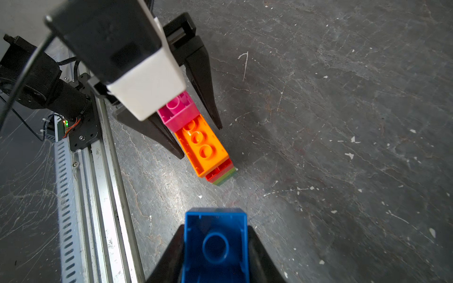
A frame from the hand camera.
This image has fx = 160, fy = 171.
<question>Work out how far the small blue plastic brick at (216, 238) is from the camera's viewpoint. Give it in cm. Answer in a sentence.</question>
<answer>The camera is 8.4 cm from the small blue plastic brick at (216, 238).</answer>
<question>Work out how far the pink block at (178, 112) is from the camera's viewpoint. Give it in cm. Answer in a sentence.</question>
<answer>The camera is 14.5 cm from the pink block at (178, 112).</answer>
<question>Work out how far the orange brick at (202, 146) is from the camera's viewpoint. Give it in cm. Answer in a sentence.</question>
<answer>The camera is 14.9 cm from the orange brick at (202, 146).</answer>
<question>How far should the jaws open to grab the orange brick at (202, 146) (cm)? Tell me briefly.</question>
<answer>Probably around 3.2 cm.</answer>
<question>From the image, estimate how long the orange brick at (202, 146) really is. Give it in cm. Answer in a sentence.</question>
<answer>My estimate is 4.9 cm.</answer>
